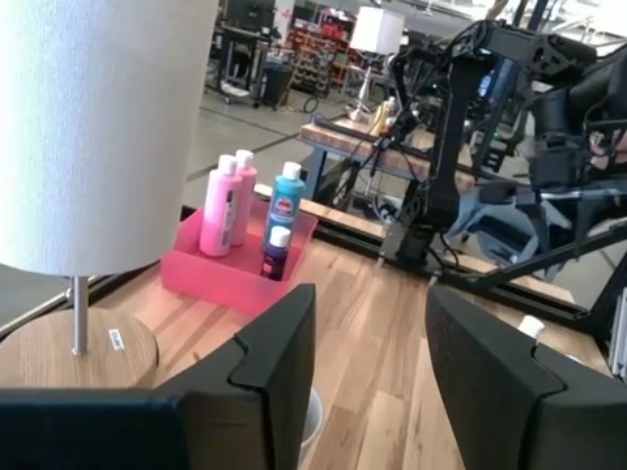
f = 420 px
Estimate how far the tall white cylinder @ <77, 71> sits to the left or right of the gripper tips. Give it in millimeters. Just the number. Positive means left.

161

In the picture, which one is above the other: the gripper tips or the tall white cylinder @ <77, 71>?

the tall white cylinder @ <77, 71>

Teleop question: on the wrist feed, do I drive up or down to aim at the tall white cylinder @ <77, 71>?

up

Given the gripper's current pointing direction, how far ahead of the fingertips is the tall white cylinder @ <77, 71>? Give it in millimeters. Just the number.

168

